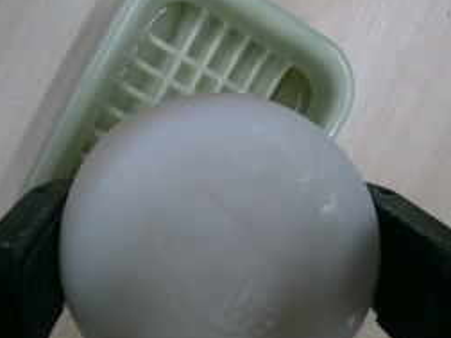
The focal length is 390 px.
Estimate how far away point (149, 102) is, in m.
0.147
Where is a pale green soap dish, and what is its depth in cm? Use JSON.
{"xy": [197, 40], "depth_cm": 14.2}
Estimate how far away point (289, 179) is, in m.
0.070
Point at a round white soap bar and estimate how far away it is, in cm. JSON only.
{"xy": [219, 235], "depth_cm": 7.0}
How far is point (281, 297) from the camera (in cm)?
7.1
